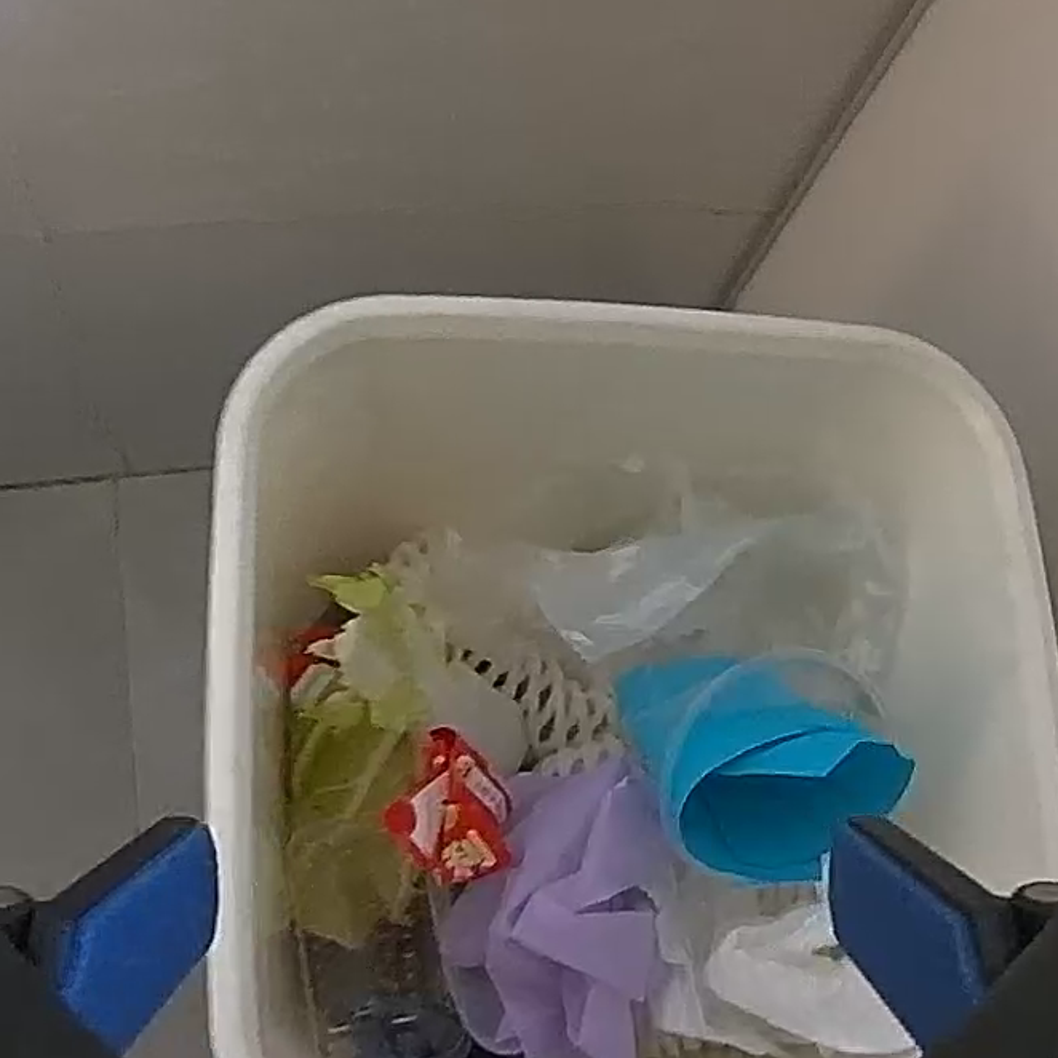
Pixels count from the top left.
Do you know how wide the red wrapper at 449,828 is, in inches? Approximately 1.4 in
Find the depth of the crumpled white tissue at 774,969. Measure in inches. Approximately 12.1 in
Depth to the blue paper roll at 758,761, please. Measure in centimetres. Approximately 29.5 cm
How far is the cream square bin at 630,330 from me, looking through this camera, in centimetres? Approximately 29.6 cm
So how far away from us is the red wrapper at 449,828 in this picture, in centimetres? Approximately 31.9 cm
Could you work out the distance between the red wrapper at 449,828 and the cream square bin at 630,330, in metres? Approximately 0.143 m
